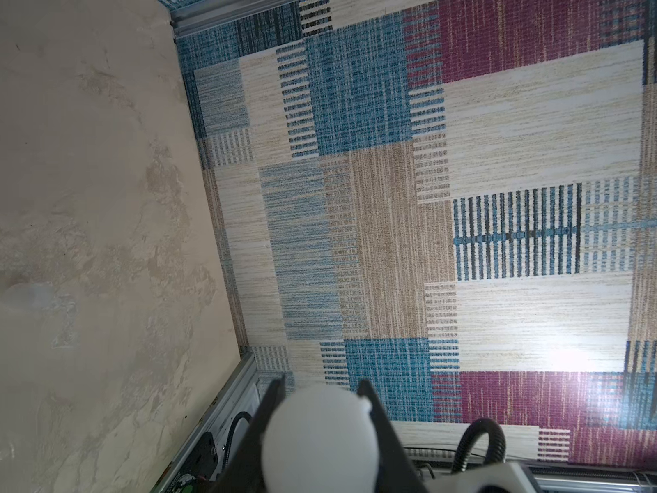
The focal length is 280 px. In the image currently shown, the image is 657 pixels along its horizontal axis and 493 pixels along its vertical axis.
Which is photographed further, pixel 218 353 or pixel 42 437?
pixel 218 353

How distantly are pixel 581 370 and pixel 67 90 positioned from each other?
966mm

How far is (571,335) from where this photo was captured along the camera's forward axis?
0.57 metres

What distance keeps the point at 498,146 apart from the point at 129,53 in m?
0.64

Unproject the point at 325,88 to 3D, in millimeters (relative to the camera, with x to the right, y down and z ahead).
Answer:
(-7, -300, 552)

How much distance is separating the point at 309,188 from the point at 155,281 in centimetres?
33.3

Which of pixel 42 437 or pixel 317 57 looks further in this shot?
pixel 317 57

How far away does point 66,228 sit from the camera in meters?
0.31

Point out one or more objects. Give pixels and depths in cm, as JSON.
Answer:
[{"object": "beige worktop", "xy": [70, 171], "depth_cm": 32.0}, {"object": "patterned wall", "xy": [497, 171], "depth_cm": 52.5}, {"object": "white tube", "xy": [320, 440], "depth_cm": 6.5}]

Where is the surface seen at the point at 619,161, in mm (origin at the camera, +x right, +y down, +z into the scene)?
(499, -137, 486)

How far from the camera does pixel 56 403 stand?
292 millimetres

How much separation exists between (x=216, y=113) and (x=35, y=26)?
1.067ft

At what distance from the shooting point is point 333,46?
1.743 ft

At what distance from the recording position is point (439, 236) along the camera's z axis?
1.876 feet

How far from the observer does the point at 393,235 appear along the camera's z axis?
1.933 feet

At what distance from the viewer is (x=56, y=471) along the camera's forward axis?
28.9 centimetres

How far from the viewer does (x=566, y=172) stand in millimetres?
505

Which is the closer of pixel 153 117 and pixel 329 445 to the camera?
pixel 329 445
